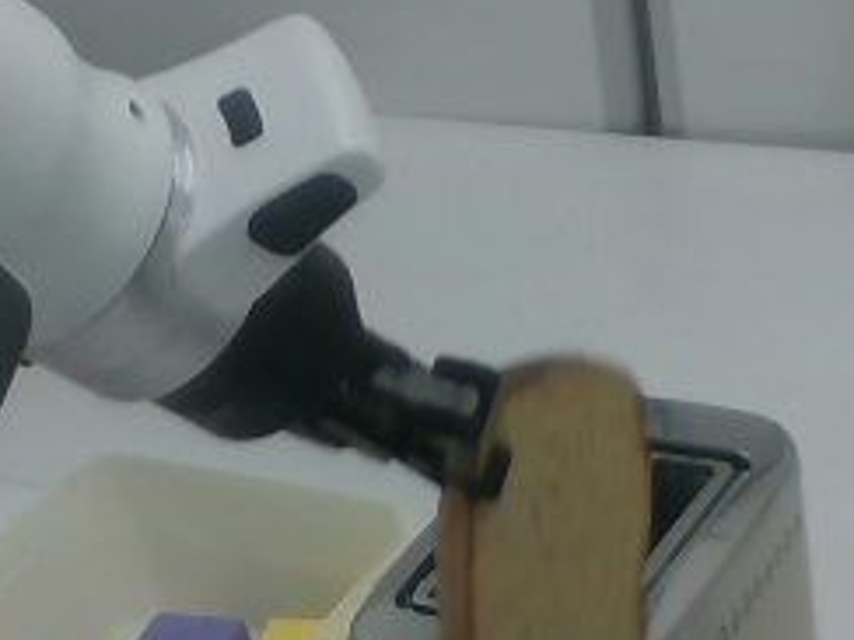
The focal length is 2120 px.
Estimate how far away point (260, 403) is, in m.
0.677
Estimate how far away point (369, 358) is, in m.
0.692
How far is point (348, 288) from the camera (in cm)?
68.8
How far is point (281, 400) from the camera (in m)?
0.679
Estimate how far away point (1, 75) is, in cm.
56.0
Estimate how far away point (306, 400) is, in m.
0.683
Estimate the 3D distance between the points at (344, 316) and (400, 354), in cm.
2.7
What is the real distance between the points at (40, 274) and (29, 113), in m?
0.048
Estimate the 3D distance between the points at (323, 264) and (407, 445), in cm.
8.9
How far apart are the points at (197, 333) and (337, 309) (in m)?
0.064
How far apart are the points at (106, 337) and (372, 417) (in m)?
0.131
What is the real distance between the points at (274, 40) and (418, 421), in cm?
16.2
